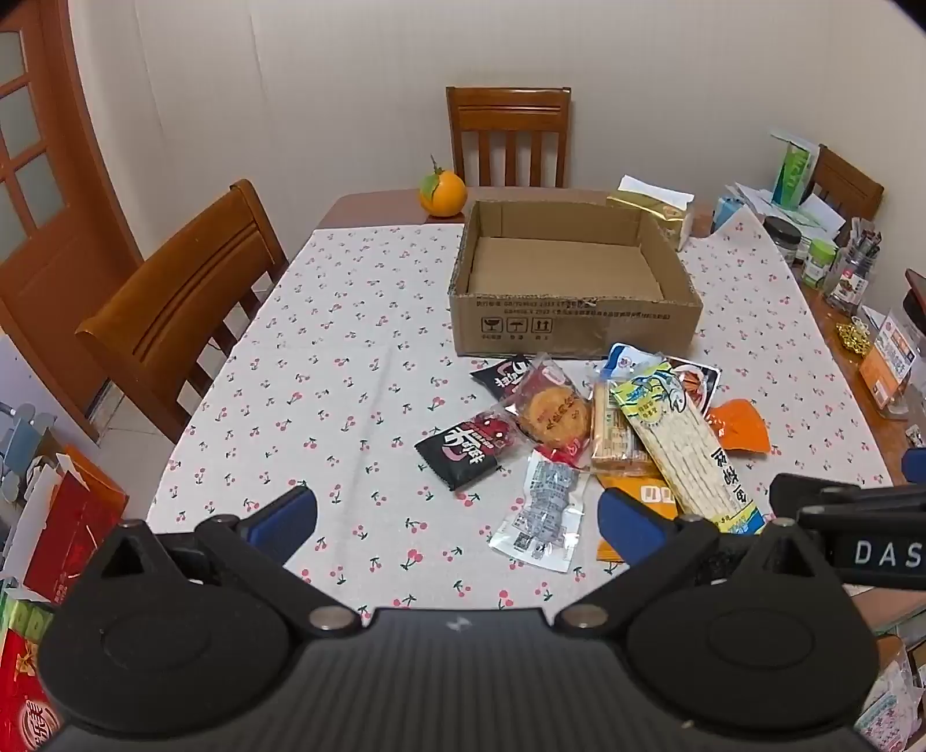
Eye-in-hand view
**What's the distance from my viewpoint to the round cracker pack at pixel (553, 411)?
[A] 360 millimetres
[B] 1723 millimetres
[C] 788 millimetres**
A

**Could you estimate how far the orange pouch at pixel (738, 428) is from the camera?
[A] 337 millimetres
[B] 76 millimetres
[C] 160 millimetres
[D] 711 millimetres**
A

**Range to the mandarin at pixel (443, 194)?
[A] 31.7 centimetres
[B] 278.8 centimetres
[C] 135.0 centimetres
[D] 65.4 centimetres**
D

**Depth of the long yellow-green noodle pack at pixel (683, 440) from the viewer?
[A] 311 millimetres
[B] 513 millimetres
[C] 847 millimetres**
A

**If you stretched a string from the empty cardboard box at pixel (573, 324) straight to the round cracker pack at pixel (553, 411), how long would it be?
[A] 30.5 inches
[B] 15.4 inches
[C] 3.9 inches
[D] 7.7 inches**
C

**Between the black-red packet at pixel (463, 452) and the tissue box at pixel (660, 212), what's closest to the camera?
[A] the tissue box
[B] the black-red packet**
B

